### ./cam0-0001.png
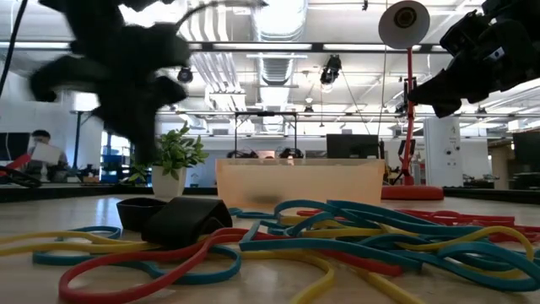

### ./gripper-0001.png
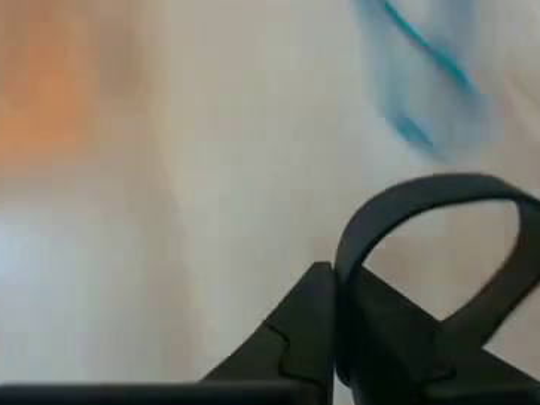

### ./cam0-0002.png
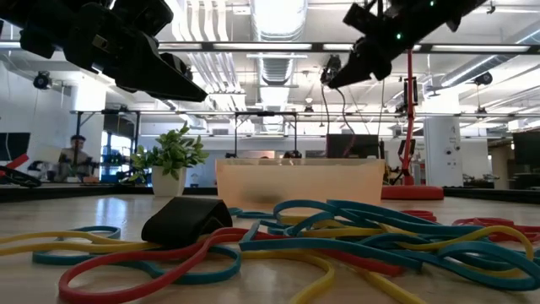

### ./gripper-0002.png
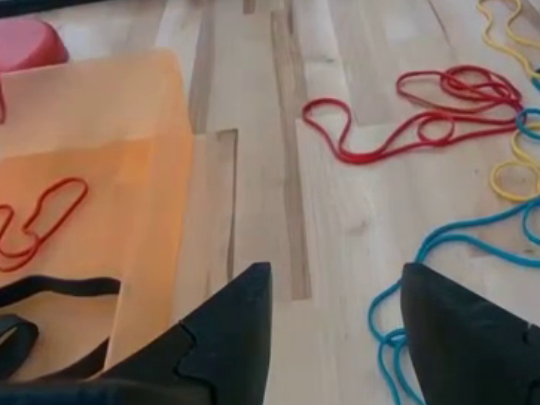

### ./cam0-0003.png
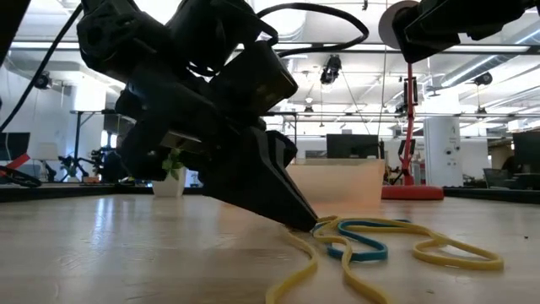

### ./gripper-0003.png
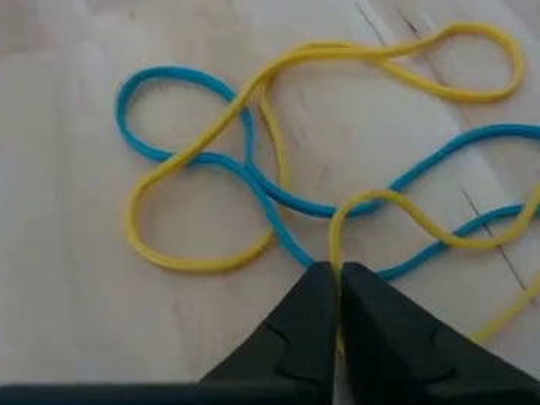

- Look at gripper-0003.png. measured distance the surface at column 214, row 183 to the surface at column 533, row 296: 8.2 centimetres
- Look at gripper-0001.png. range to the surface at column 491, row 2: 15.3 centimetres
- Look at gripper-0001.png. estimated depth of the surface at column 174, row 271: 18.3 centimetres
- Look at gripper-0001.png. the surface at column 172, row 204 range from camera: 18.5 centimetres
